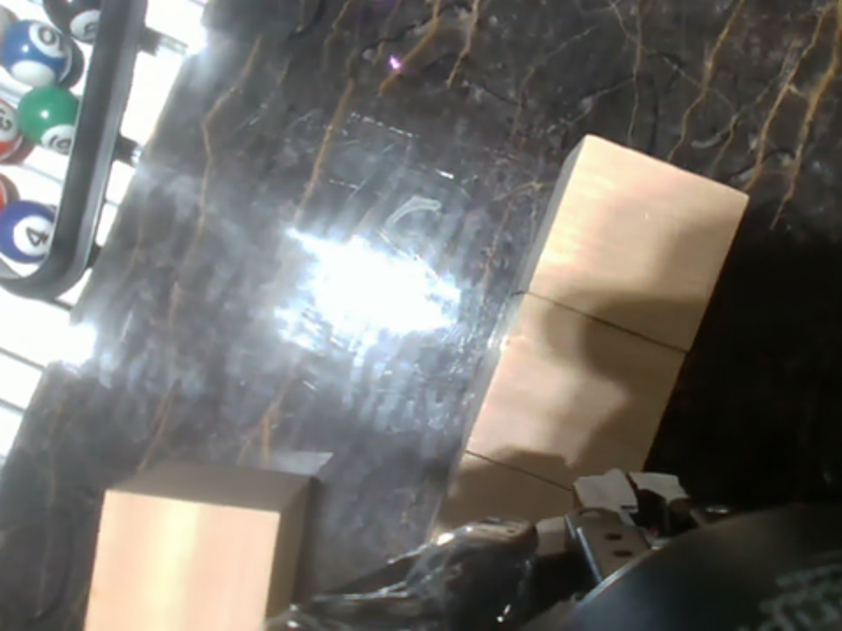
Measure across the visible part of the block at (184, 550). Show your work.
Physical size ≈ 6.7 cm
Endpoints: (99, 542), (294, 562)
Size in pixels = sqrt((294 - 99)^2 + (562 - 542)^2) = 196 px
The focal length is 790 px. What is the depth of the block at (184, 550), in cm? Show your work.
Distance = focal length * physical size / size in pixels = 790 * 6.7 / 196 = 27.0 cm
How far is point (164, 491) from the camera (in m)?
0.28
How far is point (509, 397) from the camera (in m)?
0.27
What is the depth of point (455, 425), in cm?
32.8
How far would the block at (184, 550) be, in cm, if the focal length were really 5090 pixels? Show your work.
Distance = focal length * physical size / size in pixels = 5090 * 6.7 / 196 = 174.0 cm
